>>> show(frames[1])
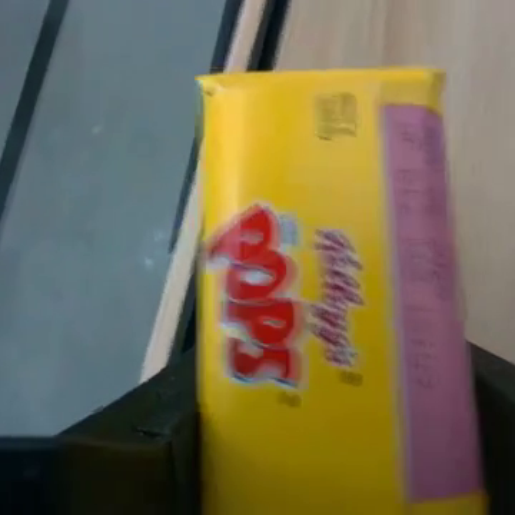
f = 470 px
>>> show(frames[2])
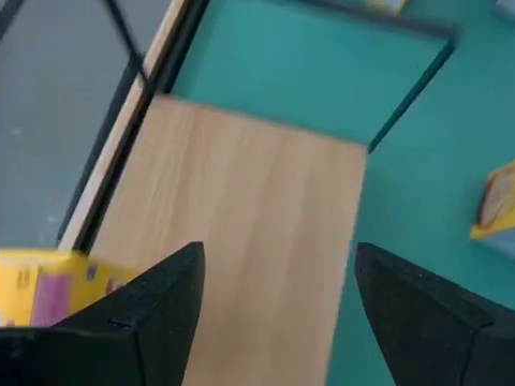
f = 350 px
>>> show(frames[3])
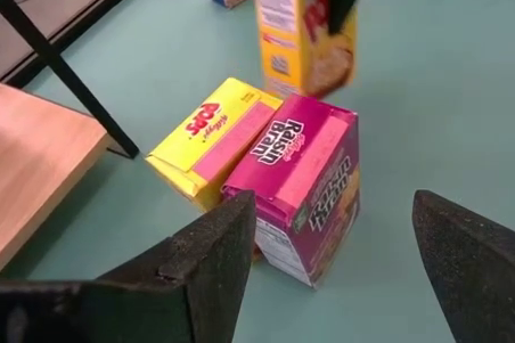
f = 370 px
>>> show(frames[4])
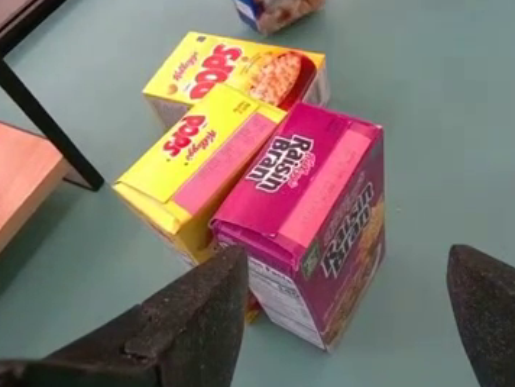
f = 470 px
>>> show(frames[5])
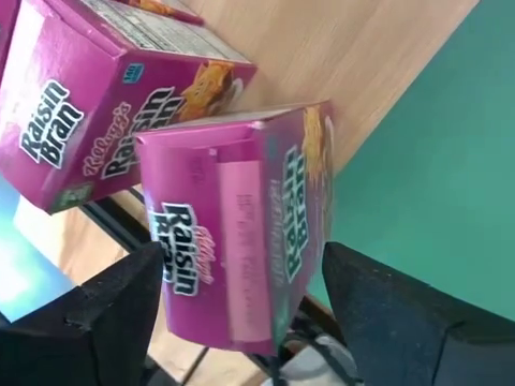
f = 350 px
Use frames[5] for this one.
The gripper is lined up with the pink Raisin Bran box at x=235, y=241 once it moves 0.1 inches to the left and 0.4 inches up.
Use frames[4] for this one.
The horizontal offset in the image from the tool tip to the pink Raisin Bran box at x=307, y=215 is 0.4 inches to the left.
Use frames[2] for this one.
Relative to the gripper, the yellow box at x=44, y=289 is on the left.
